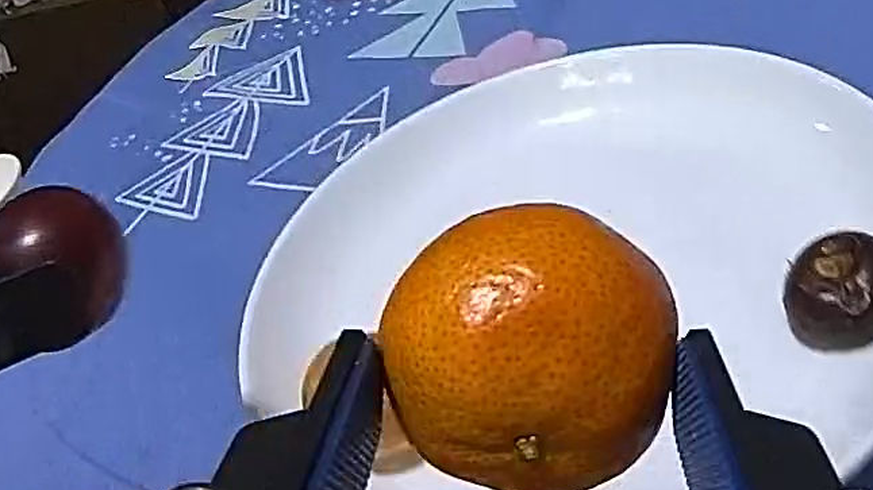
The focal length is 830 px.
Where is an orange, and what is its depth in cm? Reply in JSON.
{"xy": [530, 348], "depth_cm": 11.0}
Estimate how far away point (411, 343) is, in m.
0.12
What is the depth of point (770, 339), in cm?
26.7
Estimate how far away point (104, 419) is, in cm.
32.7
